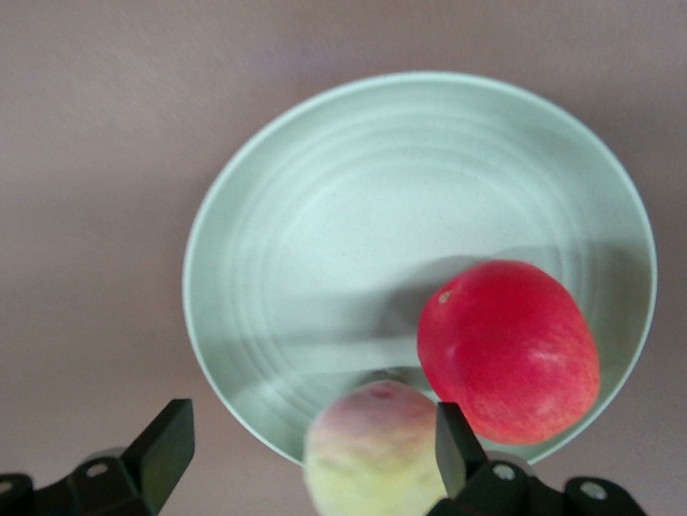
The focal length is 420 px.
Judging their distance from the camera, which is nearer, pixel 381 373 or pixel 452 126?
pixel 452 126

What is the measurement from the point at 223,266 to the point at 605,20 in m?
0.205

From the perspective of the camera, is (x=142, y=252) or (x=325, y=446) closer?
(x=325, y=446)

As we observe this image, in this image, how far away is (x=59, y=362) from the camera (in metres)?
0.257

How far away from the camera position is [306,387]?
0.243 metres

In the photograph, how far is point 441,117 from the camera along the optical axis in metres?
0.182

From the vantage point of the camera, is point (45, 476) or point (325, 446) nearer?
point (325, 446)

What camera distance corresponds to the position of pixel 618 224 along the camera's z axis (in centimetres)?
18.6

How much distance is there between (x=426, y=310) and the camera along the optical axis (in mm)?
196

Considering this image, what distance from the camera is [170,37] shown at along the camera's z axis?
0.189 m

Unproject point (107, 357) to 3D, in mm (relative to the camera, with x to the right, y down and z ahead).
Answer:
(-146, 60, 253)

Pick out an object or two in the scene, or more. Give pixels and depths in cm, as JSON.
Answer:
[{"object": "pale green plate", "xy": [321, 259], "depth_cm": 21.7}]

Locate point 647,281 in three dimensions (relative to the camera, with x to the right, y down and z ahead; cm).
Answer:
(13.7, 1.0, 18.7)

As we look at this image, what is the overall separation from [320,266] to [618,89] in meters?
0.161

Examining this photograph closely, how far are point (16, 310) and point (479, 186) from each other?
0.273 meters

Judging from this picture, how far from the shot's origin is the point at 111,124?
204mm

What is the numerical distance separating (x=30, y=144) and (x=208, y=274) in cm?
11.3

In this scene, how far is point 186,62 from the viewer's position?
0.192 meters
